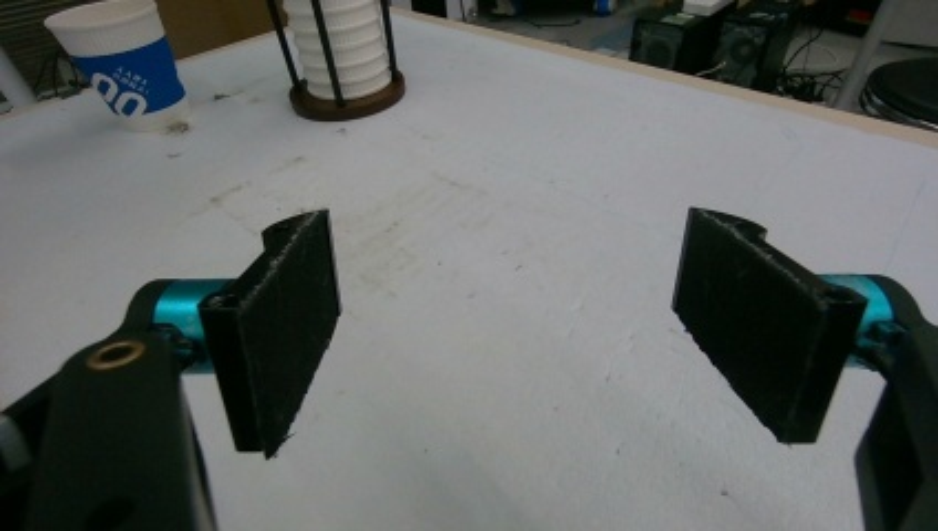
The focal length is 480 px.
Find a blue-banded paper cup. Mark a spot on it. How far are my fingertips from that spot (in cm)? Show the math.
Where the fingertips would meet: pixel (507, 292), depth ~ 11.2 cm
Blue-banded paper cup: pixel (109, 34), depth ~ 37.3 cm
Ahead = object depth - fingertip depth = 37.3 - 11.2 = 26.1 cm
Right of the fingertips ~ -29.0 cm
Down from the fingertips ~ -18.7 cm
Total distance = sqrt(ahead**2 + right**2 + down**2) = sqrt(26.1**2 + (-29.0)**2 + (-18.7)**2) = 43.3 cm
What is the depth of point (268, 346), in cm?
7.6
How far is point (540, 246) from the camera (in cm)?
27.7
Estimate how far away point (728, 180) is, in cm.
31.4
